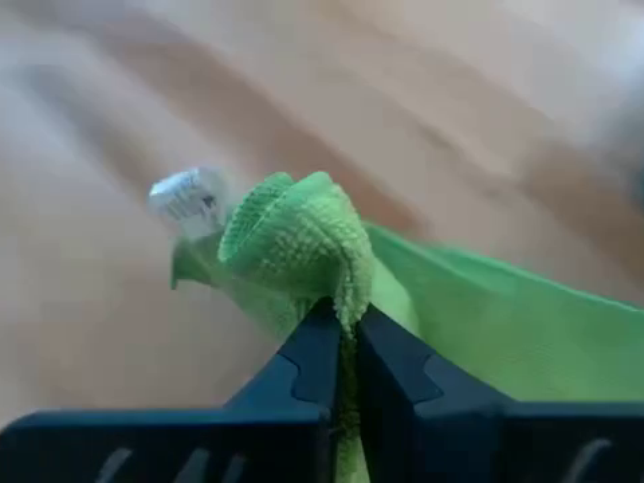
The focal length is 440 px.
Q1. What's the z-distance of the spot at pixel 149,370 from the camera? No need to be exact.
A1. 208mm

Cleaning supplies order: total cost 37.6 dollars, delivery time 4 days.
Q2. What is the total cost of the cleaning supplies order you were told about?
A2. The total cost of the order is 37.6 dollars.

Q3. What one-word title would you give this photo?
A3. Grasping

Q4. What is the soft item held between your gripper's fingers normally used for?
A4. Wiping and cleaning surfaces

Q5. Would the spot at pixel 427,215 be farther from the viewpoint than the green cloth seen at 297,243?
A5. yes

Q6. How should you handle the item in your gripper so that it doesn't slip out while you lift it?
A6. Keep a firm grip on the bunched fabric and lift it slowly so it doesn't slip or snag.

